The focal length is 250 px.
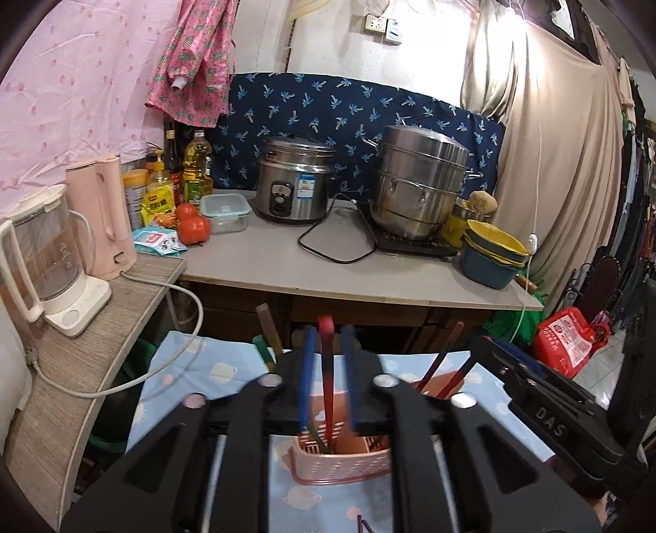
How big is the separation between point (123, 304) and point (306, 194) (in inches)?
22.39

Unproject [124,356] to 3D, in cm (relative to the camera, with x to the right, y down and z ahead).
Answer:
(-30.3, 13.5, 26.4)

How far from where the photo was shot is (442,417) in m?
0.060

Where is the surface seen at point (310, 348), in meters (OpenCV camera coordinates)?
(-0.007, 0.035, 0.101)

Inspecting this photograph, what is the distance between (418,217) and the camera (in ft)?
2.226

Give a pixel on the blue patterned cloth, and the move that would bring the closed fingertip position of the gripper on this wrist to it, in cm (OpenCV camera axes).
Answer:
(192, 369), offset (-21.5, 12.9, 20.5)

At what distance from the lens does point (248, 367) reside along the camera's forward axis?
366 millimetres

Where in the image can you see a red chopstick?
(326, 369)

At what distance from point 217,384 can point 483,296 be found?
673 mm

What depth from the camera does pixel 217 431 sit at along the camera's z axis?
0.058 metres

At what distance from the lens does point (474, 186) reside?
903mm

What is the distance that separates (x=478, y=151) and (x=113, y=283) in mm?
1275

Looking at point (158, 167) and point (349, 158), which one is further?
point (349, 158)

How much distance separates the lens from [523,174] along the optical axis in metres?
0.781

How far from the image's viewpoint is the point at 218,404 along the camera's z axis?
6.5cm

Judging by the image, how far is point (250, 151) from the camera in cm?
92.8

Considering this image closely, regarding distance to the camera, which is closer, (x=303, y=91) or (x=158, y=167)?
(x=158, y=167)

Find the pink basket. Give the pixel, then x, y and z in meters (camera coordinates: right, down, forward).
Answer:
(340, 465), at (0.011, 0.182, 0.177)

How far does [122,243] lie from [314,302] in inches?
19.49

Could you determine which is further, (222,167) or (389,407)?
(222,167)
